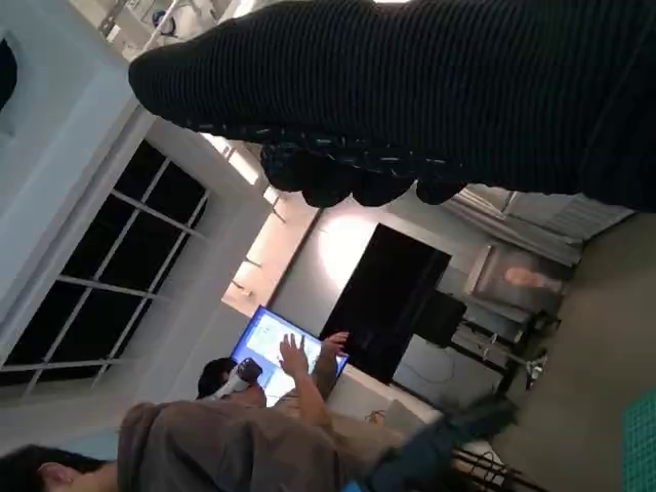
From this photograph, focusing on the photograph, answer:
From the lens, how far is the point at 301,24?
71mm

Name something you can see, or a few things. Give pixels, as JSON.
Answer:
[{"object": "person", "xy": [247, 432]}]

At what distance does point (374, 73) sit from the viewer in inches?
2.62

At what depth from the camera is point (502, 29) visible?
0.059m

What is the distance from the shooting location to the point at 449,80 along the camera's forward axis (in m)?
0.062

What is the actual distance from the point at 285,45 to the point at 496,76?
0.036 m

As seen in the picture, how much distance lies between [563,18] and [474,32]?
0.037 ft

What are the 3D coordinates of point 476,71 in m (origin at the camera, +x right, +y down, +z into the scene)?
(0.022, -0.025, 0.060)

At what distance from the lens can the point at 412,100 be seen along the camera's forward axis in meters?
0.065

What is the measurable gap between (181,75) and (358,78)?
0.039m

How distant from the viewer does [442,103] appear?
0.064 metres

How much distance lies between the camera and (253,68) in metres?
0.077

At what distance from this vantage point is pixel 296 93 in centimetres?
7.3

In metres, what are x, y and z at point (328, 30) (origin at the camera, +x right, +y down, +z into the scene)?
(0.000, -0.036, 0.069)
